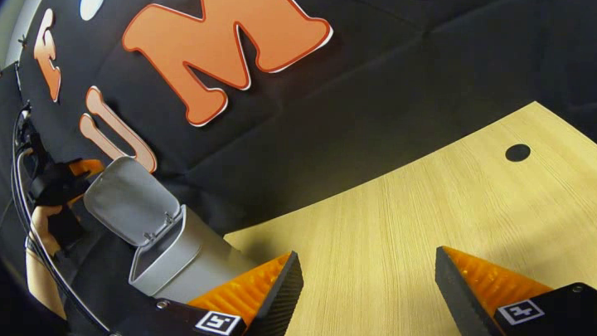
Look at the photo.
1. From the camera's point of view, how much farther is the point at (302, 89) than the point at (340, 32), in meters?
Depth difference is 0.093 m.
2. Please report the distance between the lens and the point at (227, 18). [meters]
The point at (227, 18) sits about 0.470 m away.
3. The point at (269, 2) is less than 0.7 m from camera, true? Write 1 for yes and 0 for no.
1
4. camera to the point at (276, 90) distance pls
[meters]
It's roughly 0.576 m from the lens.
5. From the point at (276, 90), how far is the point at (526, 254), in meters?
It comes to 0.587 m.
